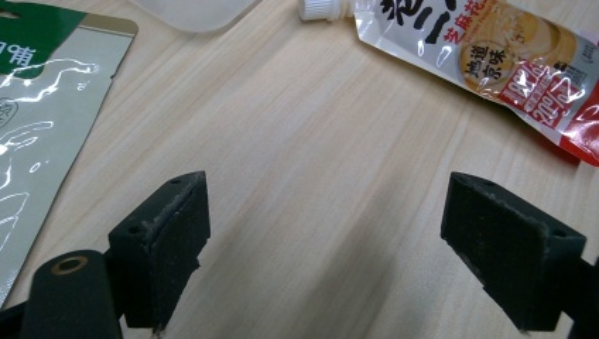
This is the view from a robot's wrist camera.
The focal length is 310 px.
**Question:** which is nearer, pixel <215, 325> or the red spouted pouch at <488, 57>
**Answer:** Looking at pixel <215, 325> and the red spouted pouch at <488, 57>, what sits nearer the lens is pixel <215, 325>.

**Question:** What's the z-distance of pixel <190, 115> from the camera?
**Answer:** From the lens, pixel <190, 115> is about 13.9 centimetres away.

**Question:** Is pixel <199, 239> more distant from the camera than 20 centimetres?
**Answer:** no

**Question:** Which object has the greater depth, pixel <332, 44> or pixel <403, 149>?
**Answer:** Of pixel <332, 44> and pixel <403, 149>, the more distant from the viewpoint is pixel <332, 44>.

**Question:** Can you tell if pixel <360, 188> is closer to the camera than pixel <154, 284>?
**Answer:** no

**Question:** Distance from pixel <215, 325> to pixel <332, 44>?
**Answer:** The segment joining pixel <332, 44> and pixel <215, 325> has a length of 14.3 centimetres.

